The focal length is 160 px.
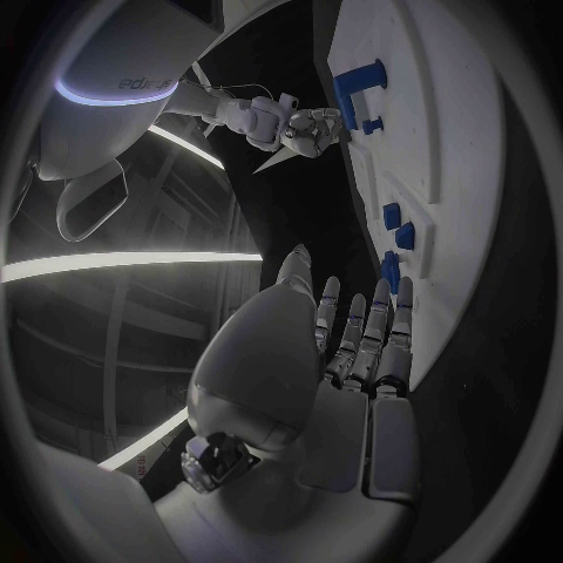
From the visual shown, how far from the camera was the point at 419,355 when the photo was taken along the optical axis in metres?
0.148
